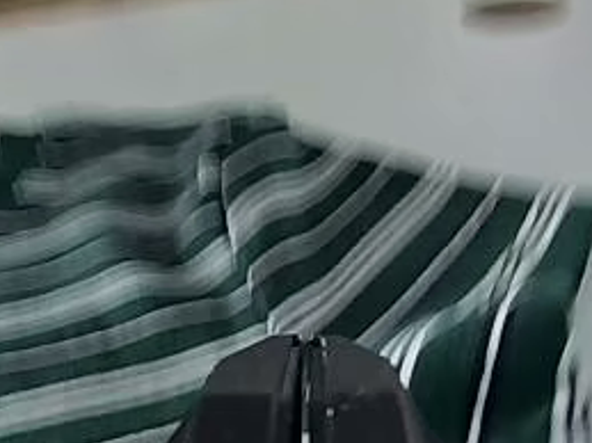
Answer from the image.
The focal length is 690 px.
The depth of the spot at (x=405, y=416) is 6.9 cm.
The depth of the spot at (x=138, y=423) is 16.4 cm.
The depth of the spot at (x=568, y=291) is 16.8 cm.
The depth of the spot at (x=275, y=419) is 6.9 cm.
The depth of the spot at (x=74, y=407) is 17.2 cm.
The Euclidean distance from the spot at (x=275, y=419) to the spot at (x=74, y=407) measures 12.0 cm.
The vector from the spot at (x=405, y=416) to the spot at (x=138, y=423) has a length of 11.2 cm.
